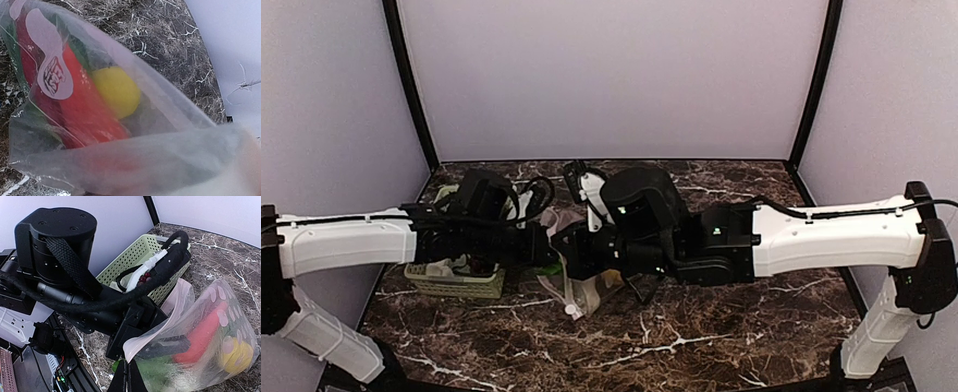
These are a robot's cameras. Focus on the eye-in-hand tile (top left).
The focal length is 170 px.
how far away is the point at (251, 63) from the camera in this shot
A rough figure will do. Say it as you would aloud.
Fifty-six centimetres
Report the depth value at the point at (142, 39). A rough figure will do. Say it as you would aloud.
Thirty-five centimetres
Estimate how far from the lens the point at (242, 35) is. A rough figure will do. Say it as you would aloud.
Fifty-five centimetres
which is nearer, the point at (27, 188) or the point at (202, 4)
The point at (27, 188)
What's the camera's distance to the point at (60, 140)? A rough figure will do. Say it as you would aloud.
Thirteen centimetres
